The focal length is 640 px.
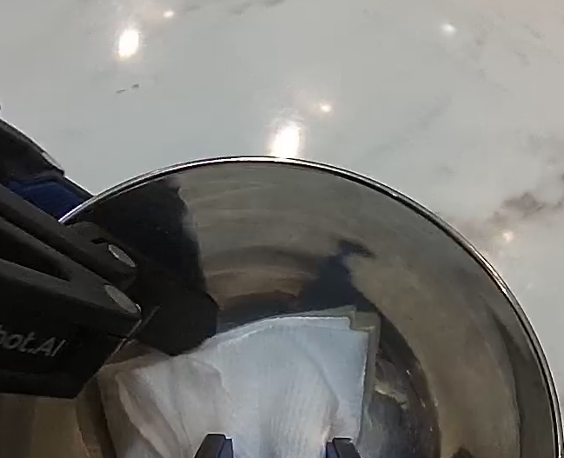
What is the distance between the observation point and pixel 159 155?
0.788ft

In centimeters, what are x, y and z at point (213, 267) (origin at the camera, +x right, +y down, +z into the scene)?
(-1.7, 0.9, 15.7)

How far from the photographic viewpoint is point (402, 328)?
0.154 meters

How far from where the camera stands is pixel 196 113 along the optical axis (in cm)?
25.2

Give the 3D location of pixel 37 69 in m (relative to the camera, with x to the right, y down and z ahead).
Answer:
(-0.103, -0.070, 0.260)

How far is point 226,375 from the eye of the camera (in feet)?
0.507

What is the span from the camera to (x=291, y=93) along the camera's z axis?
26.2 cm

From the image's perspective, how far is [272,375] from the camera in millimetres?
155

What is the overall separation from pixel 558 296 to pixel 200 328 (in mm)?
138

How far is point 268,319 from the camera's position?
0.163m

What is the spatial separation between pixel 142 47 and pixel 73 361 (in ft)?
0.664

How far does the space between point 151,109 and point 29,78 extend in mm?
58

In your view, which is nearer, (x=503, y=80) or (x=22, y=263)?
(x=22, y=263)

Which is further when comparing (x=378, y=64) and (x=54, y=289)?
(x=378, y=64)

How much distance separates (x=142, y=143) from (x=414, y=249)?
5.21 inches

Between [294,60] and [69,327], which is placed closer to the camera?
[69,327]

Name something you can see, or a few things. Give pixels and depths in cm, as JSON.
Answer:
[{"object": "white cloth", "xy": [280, 401], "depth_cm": 15.0}]

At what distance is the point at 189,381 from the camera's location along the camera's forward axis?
15.3 cm
